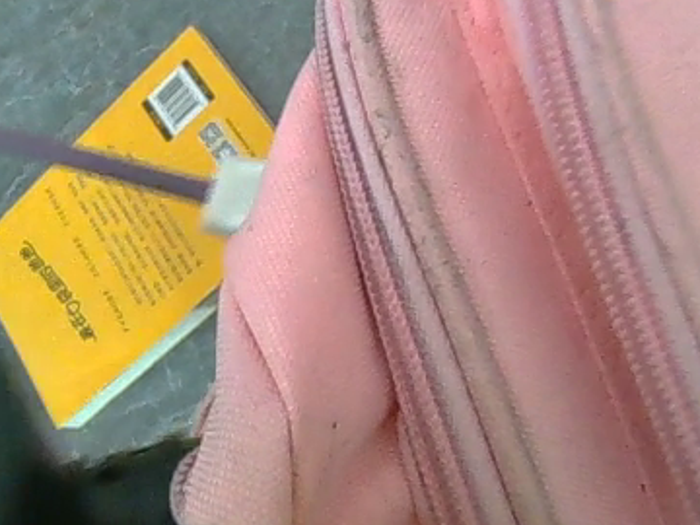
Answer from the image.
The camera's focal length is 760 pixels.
Along the camera's viewing axis, the spot at pixel (279, 37) is 43.9 cm out.
The spot at pixel (222, 487) sits 8.5 cm from the camera.
Out of the spot at pixel (314, 356) and the spot at pixel (74, 34), closest to the camera is the spot at pixel (314, 356).
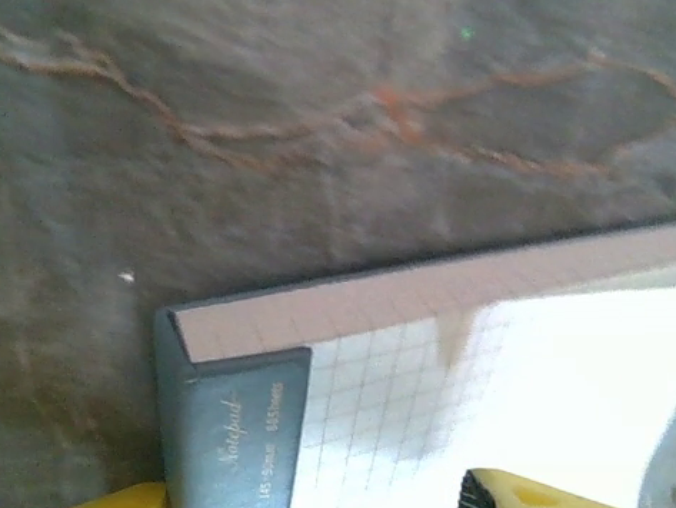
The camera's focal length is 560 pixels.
Along the camera's viewing axis, the spot at pixel (82, 85) is 5.7 cm out.
The spot at pixel (45, 211) sits 6.2 cm from the camera.
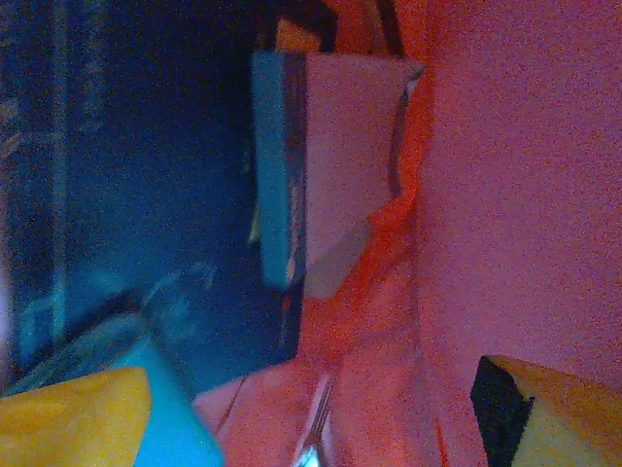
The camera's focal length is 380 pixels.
Along the camera's viewing axis, the spot at pixel (521, 453) is 7.4 cm out.
The spot at pixel (511, 377) sits 7.7 cm from the camera.
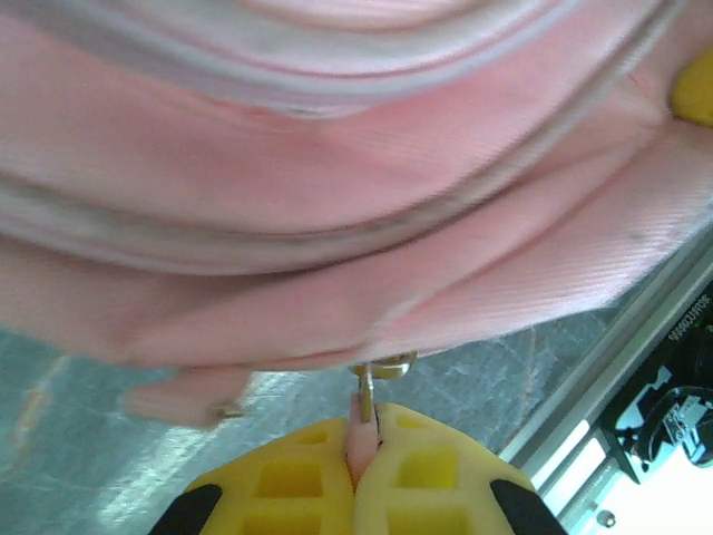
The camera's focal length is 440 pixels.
Along the camera's viewing axis, the spot at pixel (481, 434) is 23.1 cm out.
The spot at pixel (231, 429) sits 17.3 cm from the camera.
